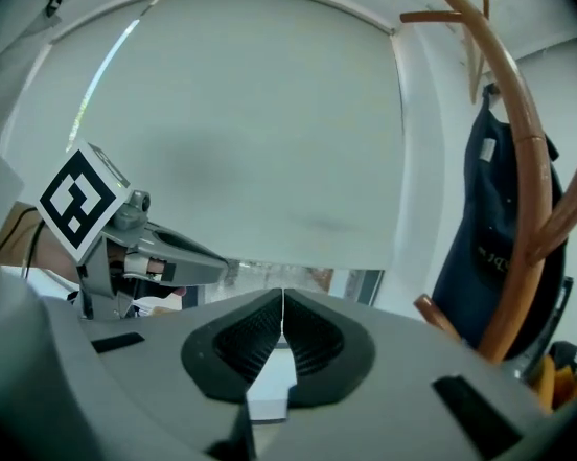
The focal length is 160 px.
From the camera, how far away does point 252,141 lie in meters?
0.520

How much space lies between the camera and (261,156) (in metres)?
0.536

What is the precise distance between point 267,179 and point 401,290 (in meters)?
0.796

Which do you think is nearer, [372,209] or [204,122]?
[204,122]

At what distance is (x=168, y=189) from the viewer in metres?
0.479

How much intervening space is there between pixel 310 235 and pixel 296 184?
0.207m

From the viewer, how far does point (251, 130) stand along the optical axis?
1.679 ft

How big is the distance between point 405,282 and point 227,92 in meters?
1.144

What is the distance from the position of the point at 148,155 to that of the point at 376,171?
977mm

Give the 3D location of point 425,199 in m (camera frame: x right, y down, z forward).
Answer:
(0.626, -0.127, 0.585)

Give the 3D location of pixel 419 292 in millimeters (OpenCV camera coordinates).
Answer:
(574, 282, 572)

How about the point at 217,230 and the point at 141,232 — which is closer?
the point at 141,232

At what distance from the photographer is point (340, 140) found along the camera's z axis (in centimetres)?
59.3

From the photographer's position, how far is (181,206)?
0.499 metres

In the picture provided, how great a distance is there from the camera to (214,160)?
1.645ft

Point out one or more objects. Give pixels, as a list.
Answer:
- window blind (237, 127)
- coat stand (522, 168)

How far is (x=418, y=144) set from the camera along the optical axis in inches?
23.68
